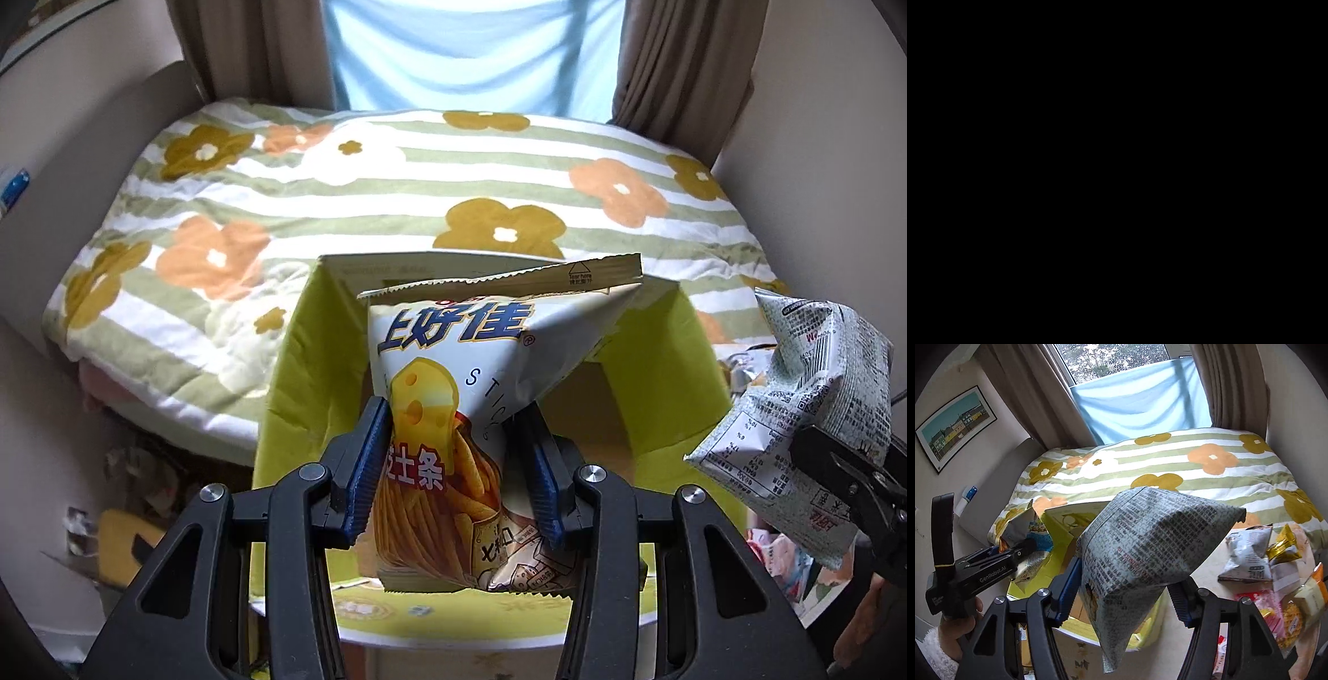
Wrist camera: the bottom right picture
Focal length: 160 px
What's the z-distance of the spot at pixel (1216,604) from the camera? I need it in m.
Estimated at 0.062 m.

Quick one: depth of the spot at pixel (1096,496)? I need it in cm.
That's 78.0 cm.

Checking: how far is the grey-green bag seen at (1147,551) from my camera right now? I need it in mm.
That's 72 mm.

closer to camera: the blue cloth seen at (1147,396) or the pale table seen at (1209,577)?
The pale table is closer.

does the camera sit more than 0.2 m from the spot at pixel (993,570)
nope

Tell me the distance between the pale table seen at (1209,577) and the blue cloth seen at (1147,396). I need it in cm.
Approximately 126.8 cm.

